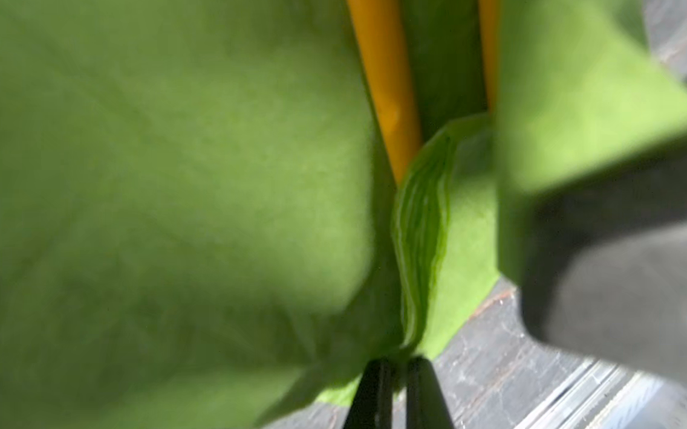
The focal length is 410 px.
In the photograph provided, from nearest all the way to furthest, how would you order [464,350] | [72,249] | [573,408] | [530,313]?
[530,313] → [72,249] → [464,350] → [573,408]

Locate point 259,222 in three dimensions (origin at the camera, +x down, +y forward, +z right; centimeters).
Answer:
(0.1, 7.5, -1.4)

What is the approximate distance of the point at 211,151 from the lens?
6.5 centimetres

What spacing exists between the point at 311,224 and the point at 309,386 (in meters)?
0.038

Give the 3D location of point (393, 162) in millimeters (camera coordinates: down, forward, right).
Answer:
(-10, 80, 10)

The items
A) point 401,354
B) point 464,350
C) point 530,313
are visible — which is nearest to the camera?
point 530,313

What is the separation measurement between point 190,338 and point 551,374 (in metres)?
0.169

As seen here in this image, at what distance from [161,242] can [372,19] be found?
0.154 ft

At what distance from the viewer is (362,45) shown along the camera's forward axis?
66mm

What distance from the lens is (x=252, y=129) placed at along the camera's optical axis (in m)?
0.066

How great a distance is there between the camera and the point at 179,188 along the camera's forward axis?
0.066 m

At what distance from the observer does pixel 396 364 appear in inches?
3.83

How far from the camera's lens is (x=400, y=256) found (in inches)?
3.33

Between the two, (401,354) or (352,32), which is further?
(401,354)

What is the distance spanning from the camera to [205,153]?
0.065 m

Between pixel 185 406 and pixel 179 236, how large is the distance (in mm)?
33

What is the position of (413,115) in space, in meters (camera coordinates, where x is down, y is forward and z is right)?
(-0.018, 0.076, 0.014)

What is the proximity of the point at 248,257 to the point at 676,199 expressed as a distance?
0.065 metres

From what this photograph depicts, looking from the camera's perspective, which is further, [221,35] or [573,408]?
[573,408]

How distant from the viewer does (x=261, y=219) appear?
0.075 m

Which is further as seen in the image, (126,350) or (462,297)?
(462,297)

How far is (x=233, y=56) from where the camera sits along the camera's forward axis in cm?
6.0

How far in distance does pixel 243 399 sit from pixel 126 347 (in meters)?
0.028
